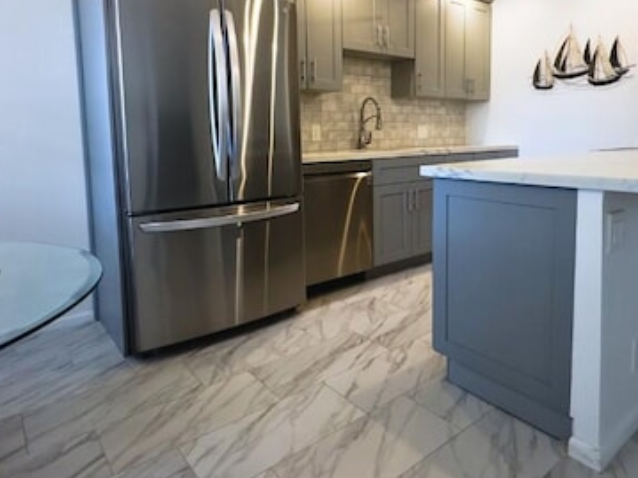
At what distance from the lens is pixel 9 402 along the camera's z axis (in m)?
2.12

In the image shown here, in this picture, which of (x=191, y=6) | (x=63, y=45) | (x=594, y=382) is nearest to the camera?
(x=594, y=382)

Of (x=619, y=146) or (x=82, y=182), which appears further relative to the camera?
(x=619, y=146)

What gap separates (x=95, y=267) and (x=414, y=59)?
3.04 m

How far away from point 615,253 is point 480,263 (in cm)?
47

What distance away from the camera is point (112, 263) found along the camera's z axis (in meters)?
2.42

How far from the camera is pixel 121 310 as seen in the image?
2.35 meters

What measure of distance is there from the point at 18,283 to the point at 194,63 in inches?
51.1

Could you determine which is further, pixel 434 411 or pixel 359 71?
pixel 359 71

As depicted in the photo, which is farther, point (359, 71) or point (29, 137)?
point (359, 71)

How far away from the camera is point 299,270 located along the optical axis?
2.75m

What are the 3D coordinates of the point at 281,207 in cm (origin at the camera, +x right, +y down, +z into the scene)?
(-19, -20, 259)

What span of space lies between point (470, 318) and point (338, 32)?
2295mm

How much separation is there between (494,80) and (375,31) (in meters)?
1.54

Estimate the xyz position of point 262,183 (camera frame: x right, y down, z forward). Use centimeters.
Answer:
(-29, -32, 250)

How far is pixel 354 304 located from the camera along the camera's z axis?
2.93m

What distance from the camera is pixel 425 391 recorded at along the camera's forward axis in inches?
76.4

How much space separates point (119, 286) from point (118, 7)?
4.19 feet

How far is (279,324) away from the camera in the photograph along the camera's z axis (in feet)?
8.96

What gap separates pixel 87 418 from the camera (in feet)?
6.47

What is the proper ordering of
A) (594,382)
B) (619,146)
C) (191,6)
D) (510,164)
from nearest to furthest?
(594,382) → (510,164) → (191,6) → (619,146)

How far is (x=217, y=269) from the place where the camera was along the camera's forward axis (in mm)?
2451

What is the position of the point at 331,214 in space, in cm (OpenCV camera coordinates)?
(10, -18, 299)
